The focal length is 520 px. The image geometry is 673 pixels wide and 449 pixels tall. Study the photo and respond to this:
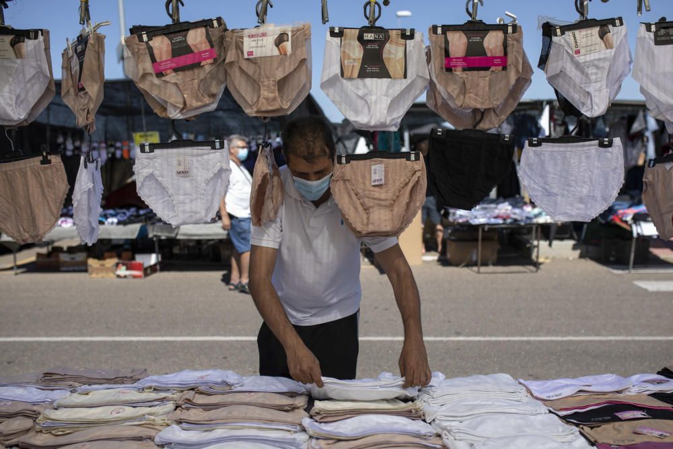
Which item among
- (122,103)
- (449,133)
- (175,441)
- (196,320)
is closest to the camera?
(175,441)

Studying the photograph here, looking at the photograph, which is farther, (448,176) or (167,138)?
(167,138)

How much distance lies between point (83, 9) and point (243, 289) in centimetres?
473

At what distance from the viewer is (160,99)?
1967 millimetres

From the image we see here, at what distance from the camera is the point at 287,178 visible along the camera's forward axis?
2113 millimetres

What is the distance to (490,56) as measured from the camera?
191cm

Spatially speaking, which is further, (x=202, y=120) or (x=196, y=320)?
(x=202, y=120)

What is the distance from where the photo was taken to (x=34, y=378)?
7.27 feet

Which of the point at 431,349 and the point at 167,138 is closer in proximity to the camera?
the point at 431,349

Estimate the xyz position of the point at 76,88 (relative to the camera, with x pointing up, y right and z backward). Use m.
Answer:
(0.54, -1.04, -2.09)

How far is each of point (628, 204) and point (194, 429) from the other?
7.94 meters

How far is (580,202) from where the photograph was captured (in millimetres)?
2059

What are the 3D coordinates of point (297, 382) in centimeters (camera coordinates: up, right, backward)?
(-61, -15, -202)

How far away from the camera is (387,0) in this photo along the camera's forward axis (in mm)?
1941

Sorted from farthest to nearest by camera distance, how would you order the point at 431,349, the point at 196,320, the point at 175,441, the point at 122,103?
the point at 122,103
the point at 196,320
the point at 431,349
the point at 175,441

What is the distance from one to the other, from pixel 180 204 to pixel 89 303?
15.3 ft

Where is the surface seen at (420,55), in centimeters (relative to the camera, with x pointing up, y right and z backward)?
(62, 31, -193)

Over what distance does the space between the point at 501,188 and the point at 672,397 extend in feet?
22.5

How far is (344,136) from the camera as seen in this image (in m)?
8.83

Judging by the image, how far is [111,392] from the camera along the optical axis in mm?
2000

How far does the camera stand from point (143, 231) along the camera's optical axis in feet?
24.4

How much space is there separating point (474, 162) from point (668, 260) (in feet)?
23.6

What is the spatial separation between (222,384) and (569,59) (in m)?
1.82
